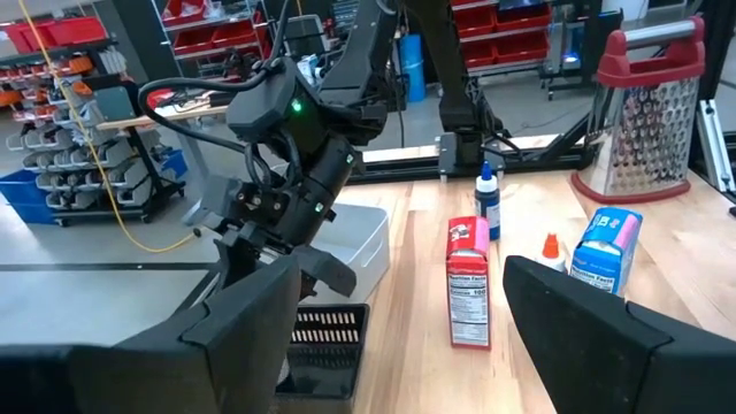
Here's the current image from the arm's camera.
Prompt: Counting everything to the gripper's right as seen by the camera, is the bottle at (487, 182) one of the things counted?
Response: yes

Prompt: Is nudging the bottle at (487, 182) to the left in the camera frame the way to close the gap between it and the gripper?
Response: yes

